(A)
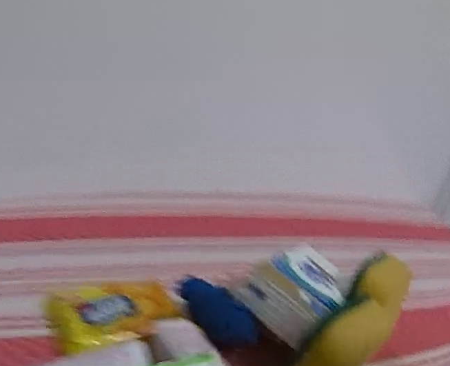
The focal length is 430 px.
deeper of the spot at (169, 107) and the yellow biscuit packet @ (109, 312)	The spot at (169, 107)
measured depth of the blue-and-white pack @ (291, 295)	28.3cm
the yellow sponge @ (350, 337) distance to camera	24.5cm
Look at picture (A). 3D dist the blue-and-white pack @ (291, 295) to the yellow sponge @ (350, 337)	5.4cm
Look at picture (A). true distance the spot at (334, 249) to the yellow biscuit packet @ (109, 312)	28.1cm
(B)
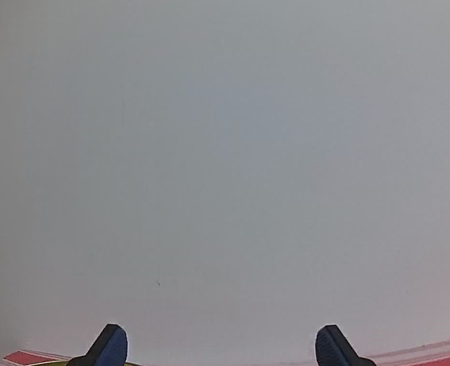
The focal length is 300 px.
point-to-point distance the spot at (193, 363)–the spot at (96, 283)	22.7cm
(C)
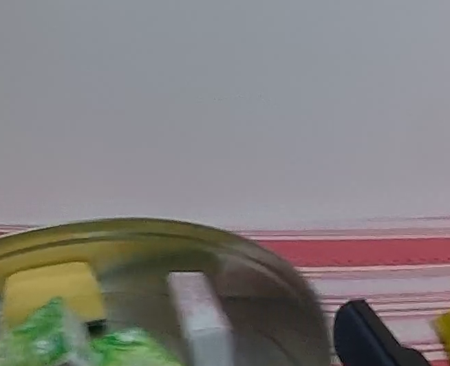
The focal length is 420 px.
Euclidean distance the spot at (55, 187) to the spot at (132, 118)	13.3cm
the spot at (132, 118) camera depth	43.2cm
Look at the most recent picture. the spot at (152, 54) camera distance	40.6cm
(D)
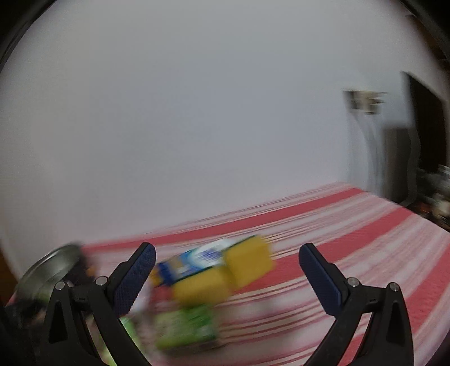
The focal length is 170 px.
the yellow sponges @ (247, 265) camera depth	23.4cm
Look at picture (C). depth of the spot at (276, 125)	42.1cm
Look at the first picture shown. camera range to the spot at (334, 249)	45.9cm
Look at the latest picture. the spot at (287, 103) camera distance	45.3cm
